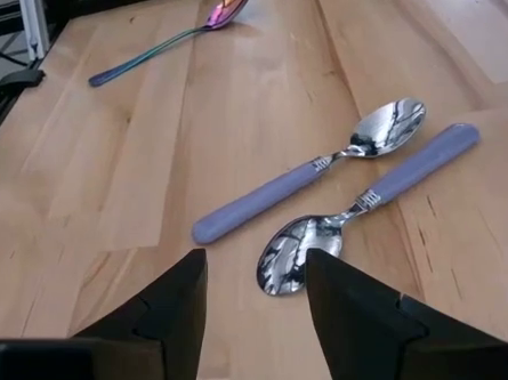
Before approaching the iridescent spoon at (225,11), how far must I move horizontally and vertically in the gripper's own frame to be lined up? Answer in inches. left 0.5in and up 4.1in
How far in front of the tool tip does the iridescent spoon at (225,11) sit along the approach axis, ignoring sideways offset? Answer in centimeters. about 34.8cm
